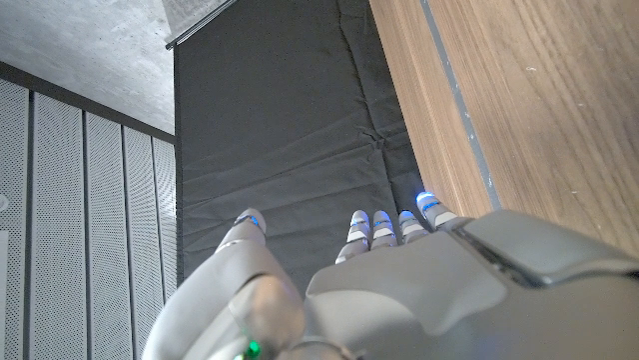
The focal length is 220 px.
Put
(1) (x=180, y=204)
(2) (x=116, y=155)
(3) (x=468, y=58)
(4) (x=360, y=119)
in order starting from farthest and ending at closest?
(2) (x=116, y=155) > (1) (x=180, y=204) > (4) (x=360, y=119) > (3) (x=468, y=58)

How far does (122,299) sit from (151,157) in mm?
876

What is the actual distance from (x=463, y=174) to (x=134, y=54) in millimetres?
1518

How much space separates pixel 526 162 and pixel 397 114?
483 mm

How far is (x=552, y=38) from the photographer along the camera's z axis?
0.435ft

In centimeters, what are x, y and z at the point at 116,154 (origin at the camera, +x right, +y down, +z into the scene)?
(-128.3, -21.1, 139.0)

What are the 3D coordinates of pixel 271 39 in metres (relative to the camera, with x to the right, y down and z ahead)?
(-0.187, -0.525, 0.835)

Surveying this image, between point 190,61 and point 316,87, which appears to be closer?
point 316,87

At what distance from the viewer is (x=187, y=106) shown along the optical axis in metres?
0.945

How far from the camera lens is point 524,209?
0.629 ft

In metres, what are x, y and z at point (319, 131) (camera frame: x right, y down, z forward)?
(-0.002, -0.175, 0.708)

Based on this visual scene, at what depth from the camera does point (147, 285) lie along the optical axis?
137.3 centimetres

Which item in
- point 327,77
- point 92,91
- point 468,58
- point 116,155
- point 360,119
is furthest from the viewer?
point 116,155

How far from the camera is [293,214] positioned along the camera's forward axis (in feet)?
2.326

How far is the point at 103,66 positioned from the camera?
113.6 cm

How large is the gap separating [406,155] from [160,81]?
145.7 cm

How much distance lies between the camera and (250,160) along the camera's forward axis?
78.4 centimetres

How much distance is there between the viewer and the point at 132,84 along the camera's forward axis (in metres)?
1.280

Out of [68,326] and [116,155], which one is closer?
[68,326]

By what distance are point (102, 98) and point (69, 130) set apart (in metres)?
0.254

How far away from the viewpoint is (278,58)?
811mm

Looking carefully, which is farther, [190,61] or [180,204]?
[190,61]

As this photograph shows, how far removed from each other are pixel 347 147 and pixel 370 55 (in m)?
0.266
